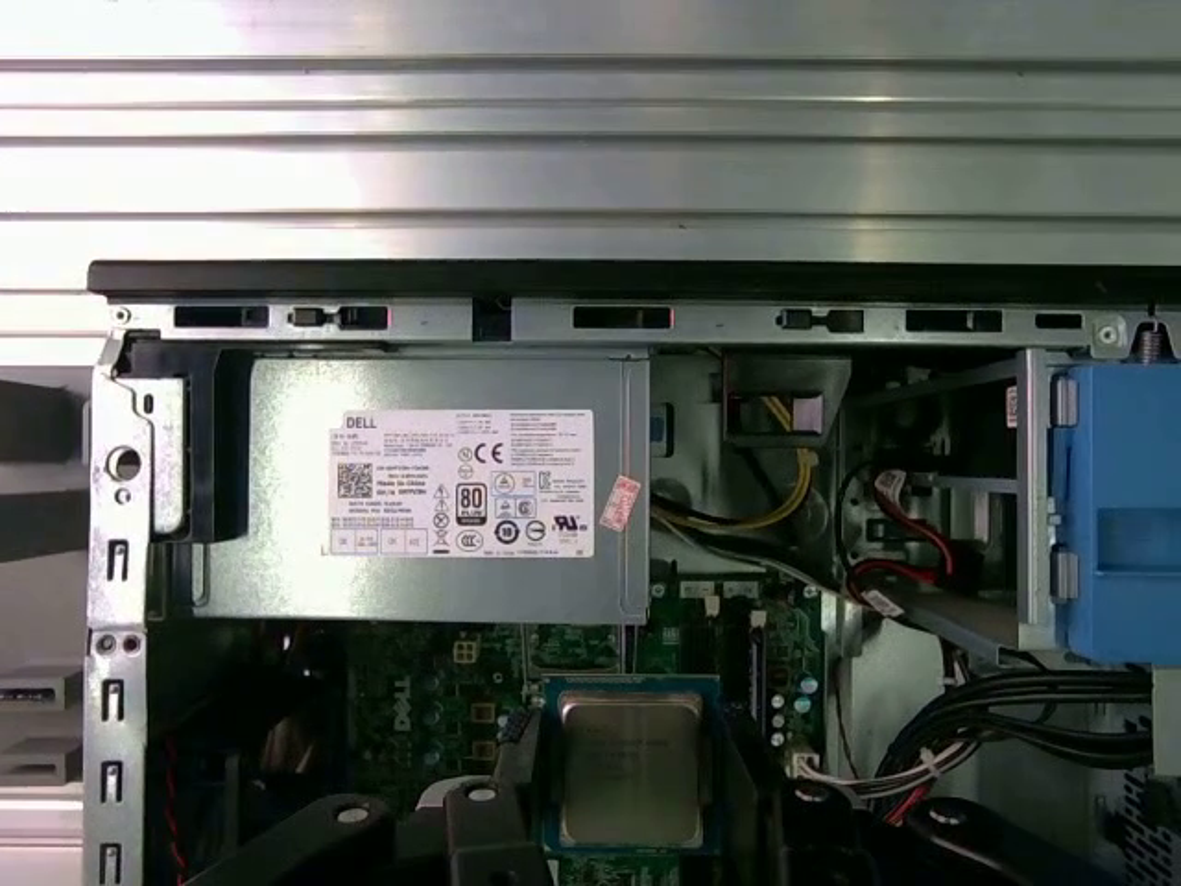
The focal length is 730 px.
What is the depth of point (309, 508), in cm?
21.2
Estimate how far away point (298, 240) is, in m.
0.374
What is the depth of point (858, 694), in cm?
36.1
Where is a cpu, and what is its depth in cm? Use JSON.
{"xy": [630, 765], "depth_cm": 15.0}
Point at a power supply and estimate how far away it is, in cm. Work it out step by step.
Location: (436, 490)
Edge pixels: (249, 483), (644, 488)
Span in the image = sqrt((644 - 249)^2 + (488 - 483)^2) = 395 px
Physical span: about 11.5 cm
Distance = focal length * physical span / span in the image = 730 * 11.5 / 395 = 21.3 cm
